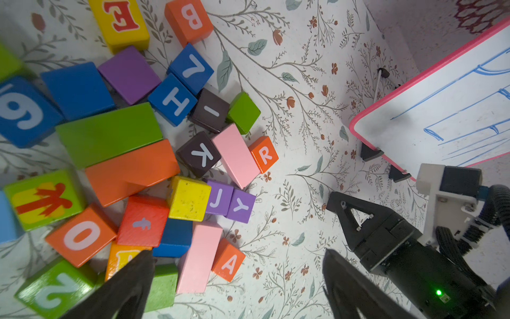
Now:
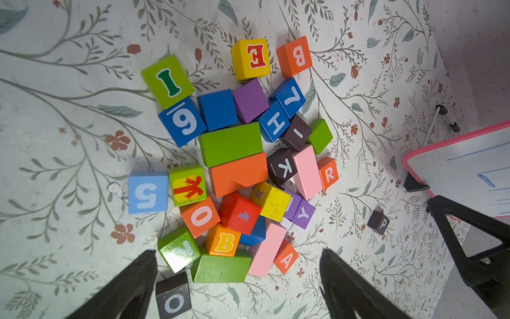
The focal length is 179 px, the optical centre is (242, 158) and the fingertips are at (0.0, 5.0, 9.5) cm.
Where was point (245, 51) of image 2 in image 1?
[101, 9]
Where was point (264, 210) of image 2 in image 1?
[173, 211]
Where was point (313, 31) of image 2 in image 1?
out of view
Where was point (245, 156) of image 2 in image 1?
[136, 148]
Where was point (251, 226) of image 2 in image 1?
[158, 234]
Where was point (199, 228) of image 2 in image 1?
[82, 252]
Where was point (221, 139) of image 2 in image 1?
[90, 129]
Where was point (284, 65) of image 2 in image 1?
[176, 31]
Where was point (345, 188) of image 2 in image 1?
[293, 168]
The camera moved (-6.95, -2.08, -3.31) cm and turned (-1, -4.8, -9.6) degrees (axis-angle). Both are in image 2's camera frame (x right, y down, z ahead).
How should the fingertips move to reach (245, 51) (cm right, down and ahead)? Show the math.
Match in image 1: (101, 9)
Lens distortion: small
Corrected for the turn = (101, 9) rotated by (1, 4.8, 9.6) degrees = (147, -8)
Disparity in x = 147 - 245 = -98 px
Pixels from centre = 147 - 242 = -95 px
Depth = (focal length * move right - pixels from centre * move ahead) / disparity = (179 * (-6.95) - (-95) * (-3.31)) / (-98) = (-1244.05 - 314.45) / (-98) = -1558.5 / (-98) = 15.9 cm
Right of the camera: about 0.3 cm
Down from the camera: about -9.0 cm
Offset = (right, down, depth) - fingertips = (0.3, -9.0, 15.9) - (0.0, 5.0, 9.5) = (0.3, -14.0, 6.4) cm
Between the fingers? no
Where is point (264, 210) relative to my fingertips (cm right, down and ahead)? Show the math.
Match in image 1: (173, 211)
Lens distortion: small
Corrected for the turn = (173, 211) rotated by (1, 4.8, 9.6) degrees = (183, 196)
Disparity in x = 183 - 264 = -81 px
Pixels from centre = 183 - 242 = -59 px
Depth = (focal length * move right - pixels from centre * move ahead) / disparity = (179 * (-6.95) - (-59) * (-3.31)) / (-81) = (-1244.05 - 195.29) / (-81) = -1439.34 / (-81) = 17.8 cm
Right of the camera: about 2.2 cm
Down from the camera: about 4.9 cm
Offset = (right, down, depth) - fingertips = (2.2, 4.9, 17.8) - (0.0, 5.0, 9.5) = (2.2, -0.1, 8.3) cm
Between the fingers? no
